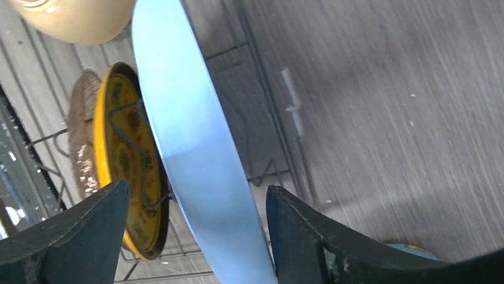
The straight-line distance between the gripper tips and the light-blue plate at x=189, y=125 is 0.035 metres.
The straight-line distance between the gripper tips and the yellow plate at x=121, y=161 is 0.080 metres.
